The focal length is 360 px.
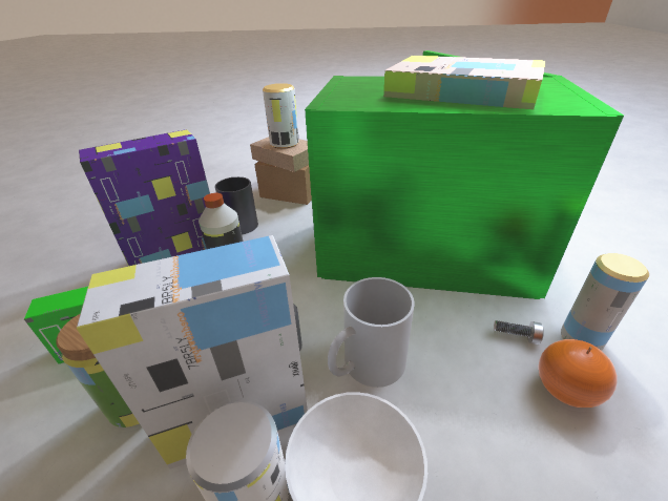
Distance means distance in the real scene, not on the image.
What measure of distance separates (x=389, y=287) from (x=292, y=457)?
217 millimetres

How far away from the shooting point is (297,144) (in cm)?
81.6

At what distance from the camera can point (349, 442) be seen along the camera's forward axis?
396 millimetres

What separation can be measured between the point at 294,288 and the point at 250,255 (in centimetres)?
30.1

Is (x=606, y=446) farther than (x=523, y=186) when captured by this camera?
No

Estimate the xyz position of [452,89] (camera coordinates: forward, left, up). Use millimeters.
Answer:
(461, -151, 205)

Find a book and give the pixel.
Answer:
(466, 81)

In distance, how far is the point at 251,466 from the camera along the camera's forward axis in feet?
0.92

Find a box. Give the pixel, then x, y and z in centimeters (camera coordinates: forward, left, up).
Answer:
(280, 157), at (78.4, 11.5, 20.3)

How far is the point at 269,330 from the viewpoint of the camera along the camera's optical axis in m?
0.32

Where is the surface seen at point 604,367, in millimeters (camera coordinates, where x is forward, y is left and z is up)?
(393, -294, -127)

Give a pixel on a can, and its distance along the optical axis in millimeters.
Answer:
(237, 456), 287 millimeters

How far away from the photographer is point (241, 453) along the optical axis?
289 millimetres

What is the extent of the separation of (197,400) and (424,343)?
30.6cm

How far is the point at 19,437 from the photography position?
0.42m

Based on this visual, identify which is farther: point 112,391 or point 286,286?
point 112,391

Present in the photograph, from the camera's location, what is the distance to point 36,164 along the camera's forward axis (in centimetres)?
109.3

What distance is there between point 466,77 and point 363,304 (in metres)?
0.31

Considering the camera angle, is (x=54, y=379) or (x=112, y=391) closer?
(x=112, y=391)

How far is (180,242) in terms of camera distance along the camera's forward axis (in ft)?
2.15
